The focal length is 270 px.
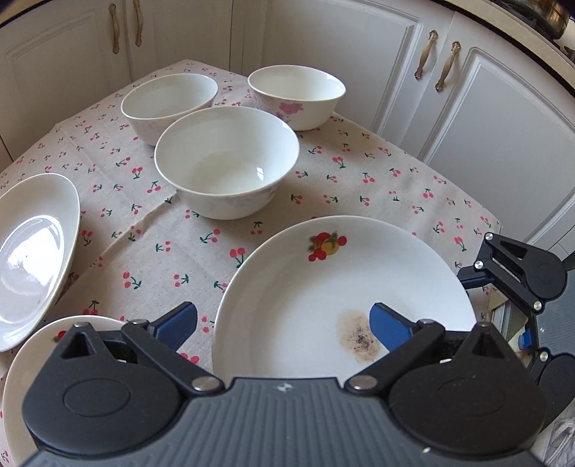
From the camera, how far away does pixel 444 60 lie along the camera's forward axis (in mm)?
422

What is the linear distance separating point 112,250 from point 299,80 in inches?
11.51

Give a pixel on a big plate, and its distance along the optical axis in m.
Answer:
(323, 286), 0.189 m

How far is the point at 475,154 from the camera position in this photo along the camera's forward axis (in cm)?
52.4

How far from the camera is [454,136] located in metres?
0.54

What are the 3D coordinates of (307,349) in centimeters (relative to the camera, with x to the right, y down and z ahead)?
(1.5, 7.0, 16.5)

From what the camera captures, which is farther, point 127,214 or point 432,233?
point 432,233

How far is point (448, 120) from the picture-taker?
52.0 centimetres

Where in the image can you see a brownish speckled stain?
[358, 339]

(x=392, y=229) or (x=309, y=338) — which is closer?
(x=309, y=338)

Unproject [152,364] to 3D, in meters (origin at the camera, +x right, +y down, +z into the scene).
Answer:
(-0.041, 0.038, 0.069)

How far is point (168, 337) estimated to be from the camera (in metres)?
0.10

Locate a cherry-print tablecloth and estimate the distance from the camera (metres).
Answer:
(151, 230), 0.202 metres

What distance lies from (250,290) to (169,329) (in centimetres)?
6.2

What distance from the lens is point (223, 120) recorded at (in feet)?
0.72

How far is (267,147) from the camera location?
0.23m

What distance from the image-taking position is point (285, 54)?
0.66 m

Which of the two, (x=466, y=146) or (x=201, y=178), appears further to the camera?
(x=466, y=146)

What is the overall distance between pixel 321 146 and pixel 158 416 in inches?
11.36

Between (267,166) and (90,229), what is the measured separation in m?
0.17
